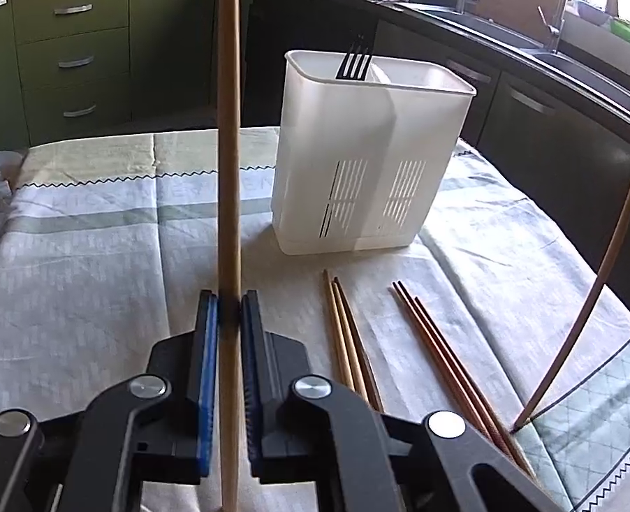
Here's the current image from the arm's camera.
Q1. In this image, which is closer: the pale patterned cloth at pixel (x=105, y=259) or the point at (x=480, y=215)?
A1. the pale patterned cloth at pixel (x=105, y=259)

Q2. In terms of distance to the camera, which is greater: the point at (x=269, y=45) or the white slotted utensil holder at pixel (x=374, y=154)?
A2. the point at (x=269, y=45)

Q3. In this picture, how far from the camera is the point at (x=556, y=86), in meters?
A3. 0.796 meters

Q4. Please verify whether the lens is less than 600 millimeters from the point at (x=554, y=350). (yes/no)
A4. yes

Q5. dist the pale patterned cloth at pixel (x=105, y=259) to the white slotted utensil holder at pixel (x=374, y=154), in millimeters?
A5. 225 millimeters

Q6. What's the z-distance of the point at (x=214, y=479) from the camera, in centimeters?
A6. 21.5 centimeters

